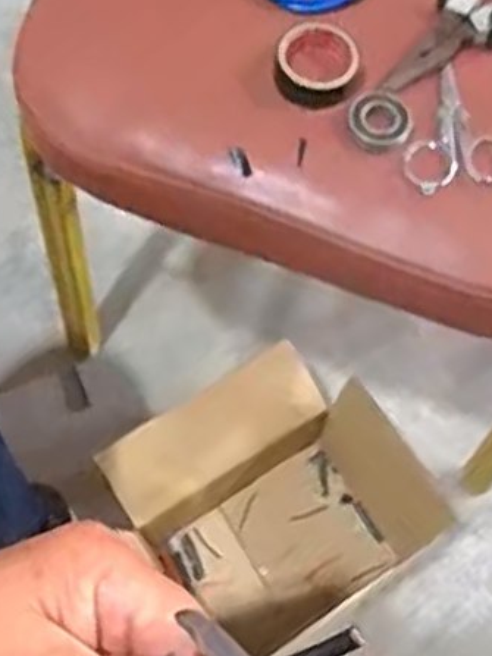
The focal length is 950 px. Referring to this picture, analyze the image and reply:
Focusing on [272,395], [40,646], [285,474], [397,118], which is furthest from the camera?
[285,474]

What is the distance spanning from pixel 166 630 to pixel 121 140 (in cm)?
30.9

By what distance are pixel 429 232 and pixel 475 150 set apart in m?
0.051

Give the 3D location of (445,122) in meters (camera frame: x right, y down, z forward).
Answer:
(0.109, -0.112, 0.511)

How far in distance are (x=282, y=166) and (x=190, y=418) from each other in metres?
0.328

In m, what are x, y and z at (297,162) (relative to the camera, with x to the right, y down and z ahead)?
(0.028, -0.090, 0.513)

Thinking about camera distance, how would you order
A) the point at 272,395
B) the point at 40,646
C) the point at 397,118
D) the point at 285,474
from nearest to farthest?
1. the point at 40,646
2. the point at 397,118
3. the point at 272,395
4. the point at 285,474

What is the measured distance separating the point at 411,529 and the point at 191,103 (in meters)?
0.481

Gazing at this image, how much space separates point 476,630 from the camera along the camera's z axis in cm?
85.4

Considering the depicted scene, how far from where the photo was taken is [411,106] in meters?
0.514

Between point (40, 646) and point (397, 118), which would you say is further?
point (397, 118)

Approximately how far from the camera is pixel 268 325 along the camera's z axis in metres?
0.968

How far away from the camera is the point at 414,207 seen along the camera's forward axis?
1.648 ft

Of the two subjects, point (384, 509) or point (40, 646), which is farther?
point (384, 509)

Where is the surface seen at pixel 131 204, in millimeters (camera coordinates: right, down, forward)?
(-67, -72, 557)

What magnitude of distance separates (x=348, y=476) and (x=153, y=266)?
0.299 meters

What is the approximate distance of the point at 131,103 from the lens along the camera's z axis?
1.740 ft

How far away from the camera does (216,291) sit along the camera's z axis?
3.242 ft

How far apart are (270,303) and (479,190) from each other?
47.4cm

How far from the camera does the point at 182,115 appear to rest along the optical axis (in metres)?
0.525

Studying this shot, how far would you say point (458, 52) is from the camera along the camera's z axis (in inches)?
20.90

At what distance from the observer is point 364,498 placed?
34.46 inches

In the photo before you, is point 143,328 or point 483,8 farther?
point 143,328
